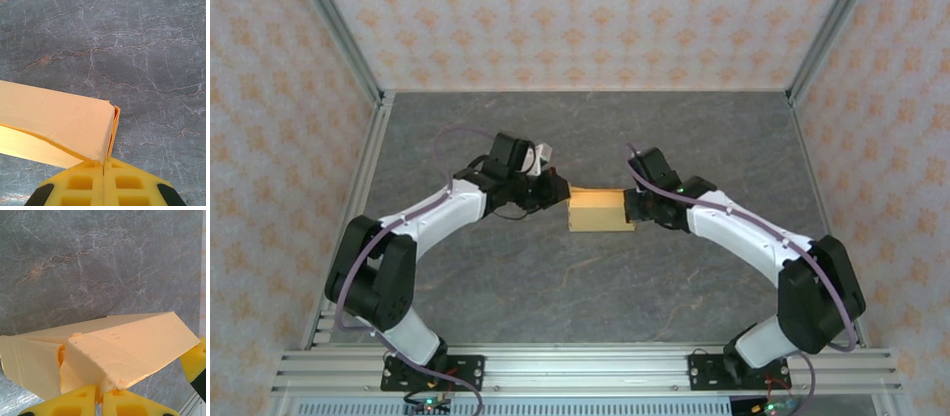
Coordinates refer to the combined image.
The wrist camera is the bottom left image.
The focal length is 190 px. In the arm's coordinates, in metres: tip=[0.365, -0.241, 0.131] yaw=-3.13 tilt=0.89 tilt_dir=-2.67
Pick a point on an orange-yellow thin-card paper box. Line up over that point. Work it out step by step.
Orange-yellow thin-card paper box: at (135, 343)
Where the gripper would land: (60, 377)
Error right in the picture: about 0.041 m
Error up in the picture: about 0.019 m
Picture right, in the arm's axes = (cos(yaw), sin(yaw)) = (cos(-3.13), sin(-3.13)) = (-1.000, -0.012)
Picture up, in the arm's axes = (-sin(yaw), cos(yaw)) = (0.012, -1.000)
Move = error right * picture right + error up * picture up = 0.041 * (-1.000, -0.012) + 0.019 * (0.012, -1.000) = (-0.041, -0.019) m
Target = tip + move = (0.365, -0.241) + (-0.041, -0.019) = (0.324, -0.260) m
Length of the move = sqrt((-0.041)^2 + (-0.019)^2) = 0.045 m
Already lined up (within 0.02 m)? 0.045 >= 0.02, so no
